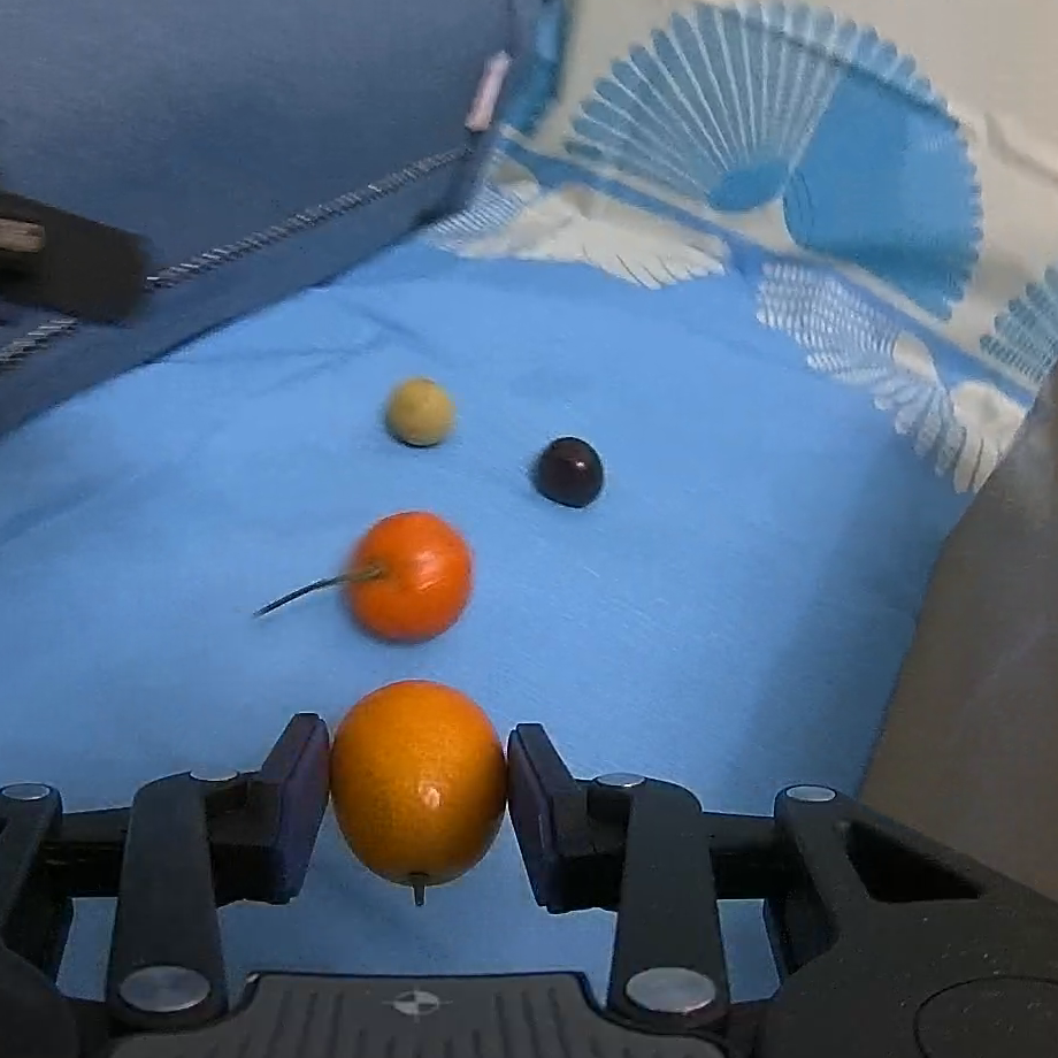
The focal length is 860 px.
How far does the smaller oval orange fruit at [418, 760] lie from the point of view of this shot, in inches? 4.9 in
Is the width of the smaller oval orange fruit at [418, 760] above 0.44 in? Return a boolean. true
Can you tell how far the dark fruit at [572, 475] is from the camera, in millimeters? 319 mm
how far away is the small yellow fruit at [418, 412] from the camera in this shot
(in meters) 0.328 m
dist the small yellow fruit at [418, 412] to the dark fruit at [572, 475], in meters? 0.063 m
